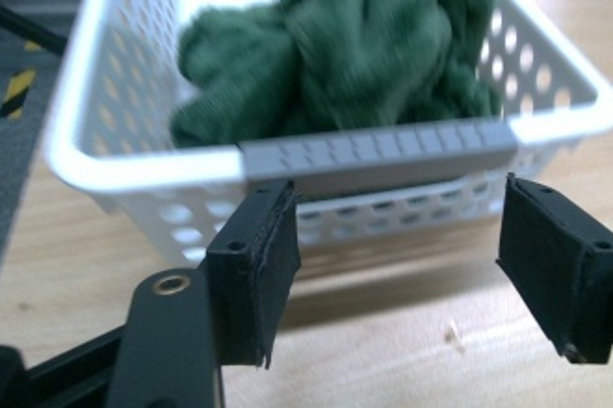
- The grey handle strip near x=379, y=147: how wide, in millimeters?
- Approximately 18 mm.
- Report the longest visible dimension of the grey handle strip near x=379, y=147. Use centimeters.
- Around 8.0 cm, longest side.
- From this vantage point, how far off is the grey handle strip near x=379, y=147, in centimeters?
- Roughly 11.4 cm from the viewpoint.
